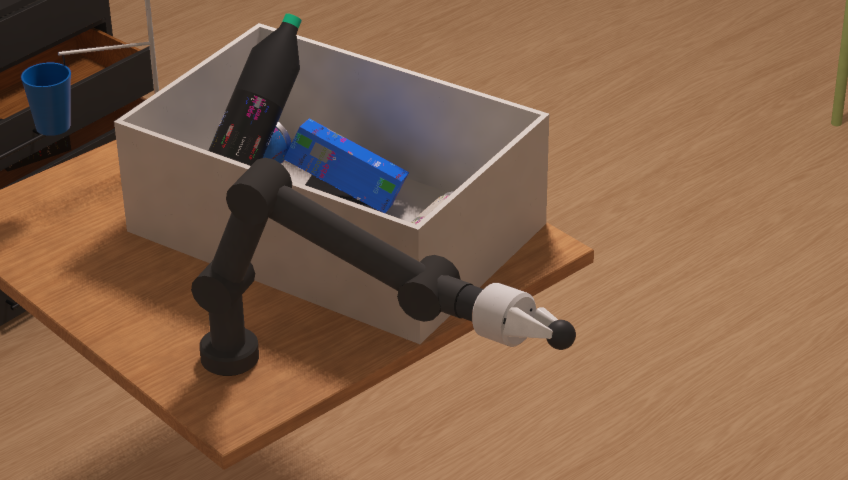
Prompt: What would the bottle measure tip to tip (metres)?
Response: 0.27 meters

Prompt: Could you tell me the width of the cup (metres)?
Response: 0.07 meters

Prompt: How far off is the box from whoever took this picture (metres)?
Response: 3.38 meters

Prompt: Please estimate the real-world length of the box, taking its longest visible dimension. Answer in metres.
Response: 0.20 meters

